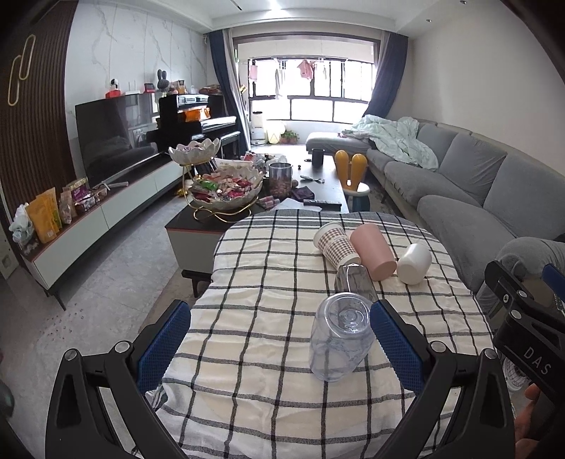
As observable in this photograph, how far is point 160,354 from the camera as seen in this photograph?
2.65 inches

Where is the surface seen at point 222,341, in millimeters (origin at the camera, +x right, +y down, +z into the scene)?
(-86, 153, 294)

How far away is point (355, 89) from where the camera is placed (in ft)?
11.65

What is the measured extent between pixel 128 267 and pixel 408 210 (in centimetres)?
188.1

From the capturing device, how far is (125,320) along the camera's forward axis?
819 mm

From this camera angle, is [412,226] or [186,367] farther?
[412,226]

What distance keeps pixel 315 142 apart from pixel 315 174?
1.43m

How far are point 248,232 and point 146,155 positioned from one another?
206.6cm

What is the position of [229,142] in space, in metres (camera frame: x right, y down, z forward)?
(-0.695, -1.351, 2.728)

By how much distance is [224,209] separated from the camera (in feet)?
2.36

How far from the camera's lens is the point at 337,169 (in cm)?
140.7

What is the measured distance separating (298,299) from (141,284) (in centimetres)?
106.9

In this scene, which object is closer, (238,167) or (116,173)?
(238,167)

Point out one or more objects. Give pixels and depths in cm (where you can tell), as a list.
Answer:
- dark coffee table (254, 208)
- TV cabinet (85, 235)
- checked tablecloth (268, 307): 34.9 cm
- snack bowl (225, 192): 75.4 cm
- clear plastic cup (341, 341)

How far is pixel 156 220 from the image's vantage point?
1.66 metres

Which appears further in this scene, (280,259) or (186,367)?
(280,259)

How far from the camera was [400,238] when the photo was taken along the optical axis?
51.0 centimetres

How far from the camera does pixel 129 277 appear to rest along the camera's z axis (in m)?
1.08
